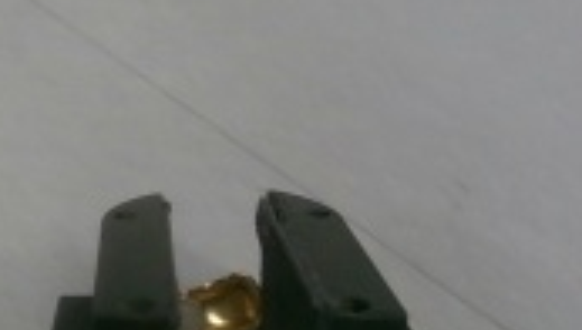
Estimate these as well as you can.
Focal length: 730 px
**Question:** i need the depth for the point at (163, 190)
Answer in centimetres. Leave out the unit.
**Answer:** 13.7

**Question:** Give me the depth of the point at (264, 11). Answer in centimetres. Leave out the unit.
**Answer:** 15.2

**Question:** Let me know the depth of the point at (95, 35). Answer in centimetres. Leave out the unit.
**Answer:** 14.5

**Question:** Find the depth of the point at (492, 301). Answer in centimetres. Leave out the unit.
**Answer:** 13.9

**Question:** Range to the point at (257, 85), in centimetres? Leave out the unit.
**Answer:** 14.6

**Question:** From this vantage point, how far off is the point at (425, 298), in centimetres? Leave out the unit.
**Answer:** 13.7

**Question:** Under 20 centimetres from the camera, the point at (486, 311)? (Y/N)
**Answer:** Y

